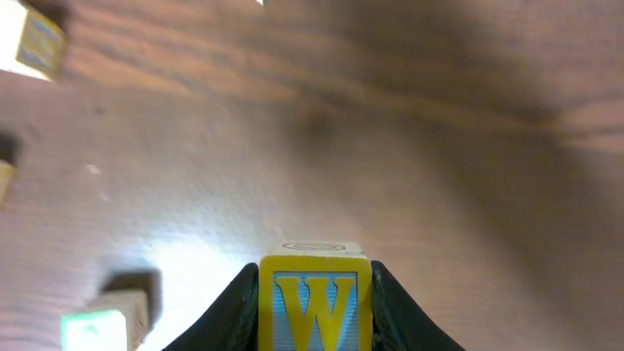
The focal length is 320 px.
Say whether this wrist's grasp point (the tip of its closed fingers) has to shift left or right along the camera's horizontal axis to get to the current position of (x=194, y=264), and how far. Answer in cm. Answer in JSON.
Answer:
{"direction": "left", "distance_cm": 7.0}

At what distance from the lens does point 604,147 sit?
22.7 cm

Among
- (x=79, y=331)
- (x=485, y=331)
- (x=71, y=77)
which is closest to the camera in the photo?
(x=79, y=331)

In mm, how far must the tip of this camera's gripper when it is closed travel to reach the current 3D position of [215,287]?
121

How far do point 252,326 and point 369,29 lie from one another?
0.633 feet

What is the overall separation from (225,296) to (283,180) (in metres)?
0.131

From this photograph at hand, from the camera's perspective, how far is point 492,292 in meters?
0.216

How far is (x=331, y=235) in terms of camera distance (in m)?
0.204

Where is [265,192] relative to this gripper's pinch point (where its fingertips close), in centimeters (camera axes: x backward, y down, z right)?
(-10.5, -2.3, -2.7)

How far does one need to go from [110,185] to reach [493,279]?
0.843 ft

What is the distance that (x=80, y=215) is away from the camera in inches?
7.38

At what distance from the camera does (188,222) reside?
7.65 inches

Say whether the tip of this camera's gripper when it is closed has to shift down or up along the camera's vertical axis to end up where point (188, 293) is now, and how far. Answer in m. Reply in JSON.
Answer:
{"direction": "down", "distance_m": 0.039}

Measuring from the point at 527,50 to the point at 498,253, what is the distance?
0.144 metres

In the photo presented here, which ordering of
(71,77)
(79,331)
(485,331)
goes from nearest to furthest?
(79,331) < (71,77) < (485,331)

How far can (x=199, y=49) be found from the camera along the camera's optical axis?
19.6 cm

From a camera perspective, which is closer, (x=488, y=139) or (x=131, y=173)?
(x=131, y=173)

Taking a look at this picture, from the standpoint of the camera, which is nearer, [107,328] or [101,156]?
[107,328]

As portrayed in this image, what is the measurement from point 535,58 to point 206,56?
226 mm

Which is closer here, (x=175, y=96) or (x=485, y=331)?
(x=175, y=96)

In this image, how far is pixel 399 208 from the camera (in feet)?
0.687

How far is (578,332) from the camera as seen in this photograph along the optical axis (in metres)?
0.223

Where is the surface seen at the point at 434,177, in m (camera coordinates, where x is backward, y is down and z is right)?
(-0.212, 0.003, 0.084)

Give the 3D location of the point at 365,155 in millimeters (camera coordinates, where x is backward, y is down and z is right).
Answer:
(-207, -12, 37)

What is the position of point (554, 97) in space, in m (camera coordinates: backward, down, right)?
(-0.223, -0.055, 0.175)

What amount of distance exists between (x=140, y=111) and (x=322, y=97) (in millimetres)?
112

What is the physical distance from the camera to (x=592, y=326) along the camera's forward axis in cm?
22.4
